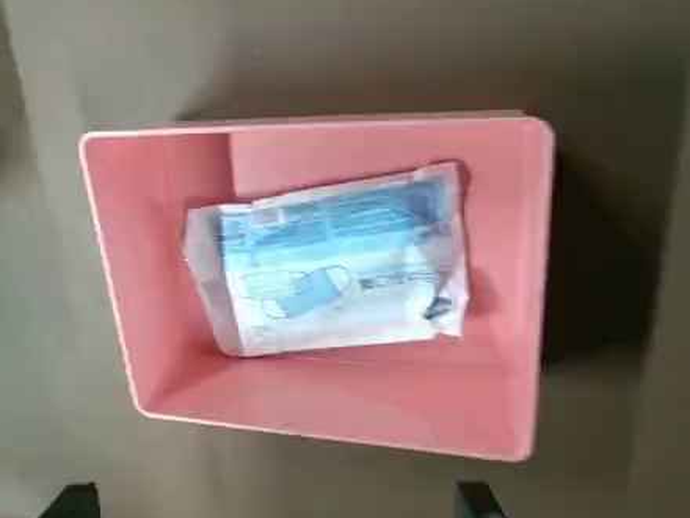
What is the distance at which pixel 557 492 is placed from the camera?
21.17 inches

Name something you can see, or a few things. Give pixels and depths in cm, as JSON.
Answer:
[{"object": "wrapped new mask", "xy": [330, 280], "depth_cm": 50.4}, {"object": "pink box", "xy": [510, 295], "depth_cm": 48.9}]

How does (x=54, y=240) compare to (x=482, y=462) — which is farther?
(x=54, y=240)

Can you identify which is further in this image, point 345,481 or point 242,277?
point 345,481

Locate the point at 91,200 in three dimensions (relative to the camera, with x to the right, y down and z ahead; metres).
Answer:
(-0.186, -0.043, 0.438)

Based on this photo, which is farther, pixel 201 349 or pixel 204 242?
pixel 201 349

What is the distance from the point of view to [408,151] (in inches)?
18.46

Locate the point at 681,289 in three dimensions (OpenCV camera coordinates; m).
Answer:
(0.243, 0.022, 0.449)

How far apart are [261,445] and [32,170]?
351mm

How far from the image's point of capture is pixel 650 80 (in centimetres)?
40.8

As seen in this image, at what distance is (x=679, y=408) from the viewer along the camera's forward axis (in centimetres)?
48.1

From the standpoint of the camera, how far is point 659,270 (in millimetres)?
449

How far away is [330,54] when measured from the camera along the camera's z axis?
45.7 cm

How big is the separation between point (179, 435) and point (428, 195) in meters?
0.379

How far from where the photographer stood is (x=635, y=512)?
524 mm

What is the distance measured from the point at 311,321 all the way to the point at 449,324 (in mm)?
118

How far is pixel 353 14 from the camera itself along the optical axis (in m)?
0.443

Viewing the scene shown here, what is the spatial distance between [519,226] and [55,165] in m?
0.418
